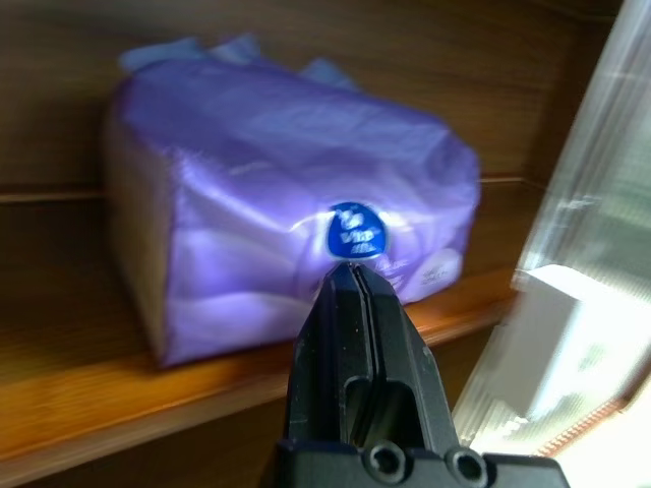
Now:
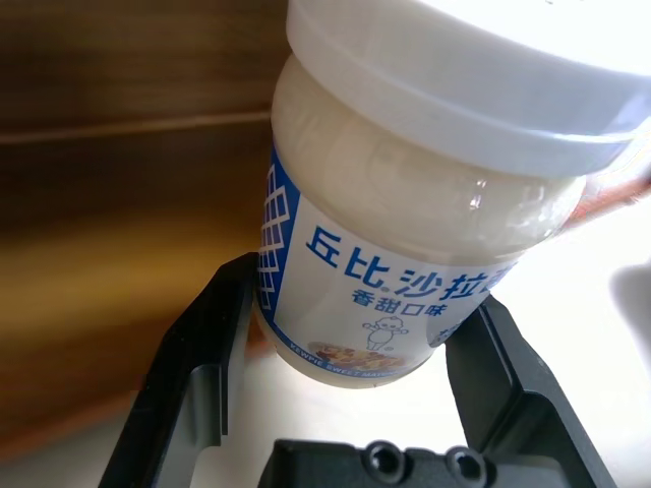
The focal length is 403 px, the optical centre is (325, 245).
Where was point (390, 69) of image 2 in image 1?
out of view
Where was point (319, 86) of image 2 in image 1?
out of view
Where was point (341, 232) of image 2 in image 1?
out of view
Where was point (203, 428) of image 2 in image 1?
on the gripper
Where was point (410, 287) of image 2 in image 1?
out of view
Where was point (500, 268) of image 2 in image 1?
out of view
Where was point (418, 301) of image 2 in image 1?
out of view
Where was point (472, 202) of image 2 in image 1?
out of view
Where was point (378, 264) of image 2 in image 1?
out of view
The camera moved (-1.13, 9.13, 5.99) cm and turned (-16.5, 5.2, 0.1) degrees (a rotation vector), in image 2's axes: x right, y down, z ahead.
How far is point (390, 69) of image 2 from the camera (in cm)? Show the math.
In image 1: out of view, so can't triangulate
Depth ~ 5.1 cm
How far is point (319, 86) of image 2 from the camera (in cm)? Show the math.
In image 1: out of view, so can't triangulate
Depth ~ 5.8 cm
